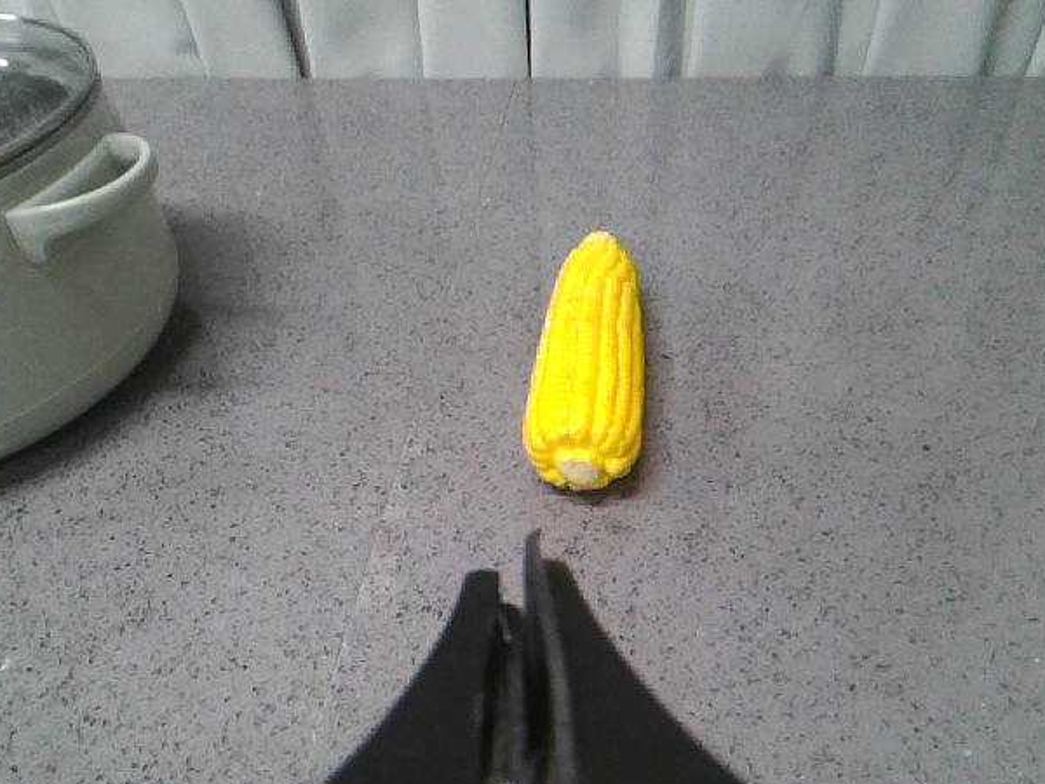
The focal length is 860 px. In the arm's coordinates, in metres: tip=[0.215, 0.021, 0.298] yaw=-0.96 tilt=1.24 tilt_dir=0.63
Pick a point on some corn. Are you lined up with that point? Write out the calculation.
Corn: at (584, 413)
Spot straight below the gripper: below the picture
Offset right in the picture ≈ 0.020 m
Offset up in the picture ≈ 0.197 m
Picture right, in the arm's axes = (cos(yaw), sin(yaw)) = (cos(-0.96), sin(-0.96)) = (0.574, -0.819)
Picture up, in the arm's axes = (-sin(yaw), cos(yaw)) = (0.819, 0.574)
Move = offset right × picture right + offset up × picture up = 0.020 × (0.574, -0.819) + 0.197 × (0.819, 0.574) = (0.173, 0.097) m
New position = tip + move = (0.215, 0.021) + (0.173, 0.097) = (0.388, 0.118) m
Distance to move = √(0.173² + 0.097²) = 0.198 m
Lined up (within 0.02 m)? 0.198 ≥ 0.02, so no
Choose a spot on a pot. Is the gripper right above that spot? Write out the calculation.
Pot: at (65, 269)
Spot straight below the gripper: below the picture
Offset right in the picture ≈ -0.198 m
Offset up in the picture ≈ 0.253 m
Picture right, in the arm's axes = (cos(yaw), sin(yaw)) = (cos(-0.96), sin(-0.96)) = (0.574, -0.819)
Picture up, in the arm's axes = (-sin(yaw), cos(yaw)) = (0.819, 0.574)
Move = offset right × picture right + offset up × picture up = -0.198 × (0.574, -0.819) + 0.253 × (0.819, 0.574) = (0.094, 0.307) m
New position = tip + move = (0.215, 0.021) + (0.094, 0.307) = (0.309, 0.328) m
Distance to move = √(0.094² + 0.307²) = 0.321 m
Lined up (within 0.02 m)? 0.321 ≥ 0.02, so no
